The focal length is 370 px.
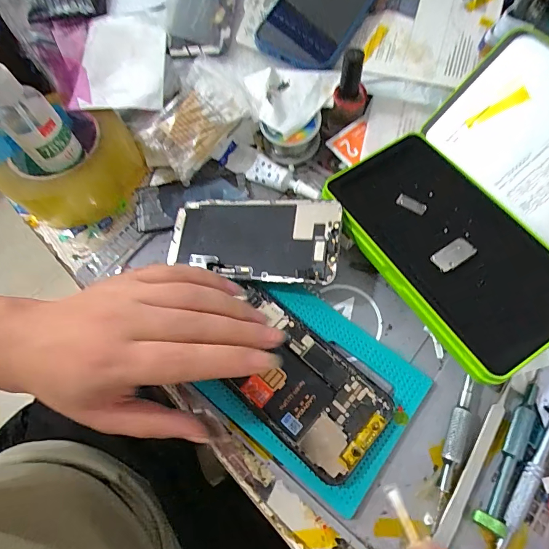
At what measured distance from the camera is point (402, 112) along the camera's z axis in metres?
0.34

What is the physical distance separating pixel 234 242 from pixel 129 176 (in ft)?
0.42

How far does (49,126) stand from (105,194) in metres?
0.07

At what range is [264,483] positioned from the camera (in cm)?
25.5

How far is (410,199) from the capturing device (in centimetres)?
29.7

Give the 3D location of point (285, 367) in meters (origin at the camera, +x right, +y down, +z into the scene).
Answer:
(0.008, 0.068, 0.270)

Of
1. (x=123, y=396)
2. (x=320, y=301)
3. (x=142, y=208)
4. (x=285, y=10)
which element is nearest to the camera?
(x=123, y=396)

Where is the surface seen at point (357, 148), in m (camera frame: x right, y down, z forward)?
(0.075, -0.115, 0.337)

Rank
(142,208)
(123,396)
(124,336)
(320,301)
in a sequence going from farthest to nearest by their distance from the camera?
(142,208) > (320,301) > (123,396) > (124,336)

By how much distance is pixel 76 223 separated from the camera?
344mm

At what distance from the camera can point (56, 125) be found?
292 mm

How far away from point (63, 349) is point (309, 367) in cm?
15.9

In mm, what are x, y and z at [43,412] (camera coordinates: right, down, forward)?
(-298, 178, 478)

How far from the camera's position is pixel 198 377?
0.668ft

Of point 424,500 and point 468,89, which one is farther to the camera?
point 468,89

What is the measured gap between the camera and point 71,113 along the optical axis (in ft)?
1.10

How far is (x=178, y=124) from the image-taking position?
324 mm

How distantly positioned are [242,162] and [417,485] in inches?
11.52

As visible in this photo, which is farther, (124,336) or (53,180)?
(53,180)

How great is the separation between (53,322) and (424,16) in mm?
413

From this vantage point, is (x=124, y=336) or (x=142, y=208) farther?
(x=142, y=208)

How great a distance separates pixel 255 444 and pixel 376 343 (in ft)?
0.38

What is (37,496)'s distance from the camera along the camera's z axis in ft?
1.07
